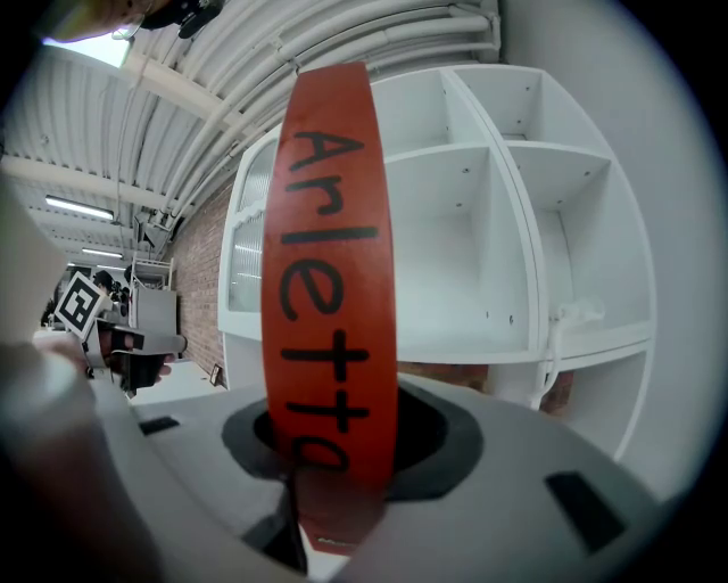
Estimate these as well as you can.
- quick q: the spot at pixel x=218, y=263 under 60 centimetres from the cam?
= No
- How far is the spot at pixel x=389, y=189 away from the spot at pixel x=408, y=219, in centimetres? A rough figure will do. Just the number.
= 15
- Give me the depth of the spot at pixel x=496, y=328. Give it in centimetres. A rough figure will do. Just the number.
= 27
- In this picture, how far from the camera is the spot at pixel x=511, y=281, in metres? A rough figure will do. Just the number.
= 0.21
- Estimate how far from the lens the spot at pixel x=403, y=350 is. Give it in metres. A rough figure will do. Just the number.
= 0.23
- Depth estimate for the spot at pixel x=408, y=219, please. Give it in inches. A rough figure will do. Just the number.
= 18
